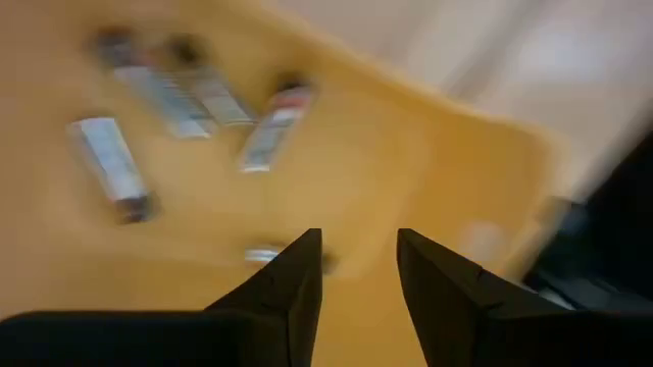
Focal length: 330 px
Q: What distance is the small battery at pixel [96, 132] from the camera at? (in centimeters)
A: 14.1cm
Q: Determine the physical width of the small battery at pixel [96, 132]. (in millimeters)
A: 18mm
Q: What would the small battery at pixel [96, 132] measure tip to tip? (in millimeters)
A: 54mm
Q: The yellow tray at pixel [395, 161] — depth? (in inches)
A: 8.0in
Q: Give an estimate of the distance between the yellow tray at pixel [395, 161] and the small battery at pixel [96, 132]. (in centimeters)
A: 15.4cm
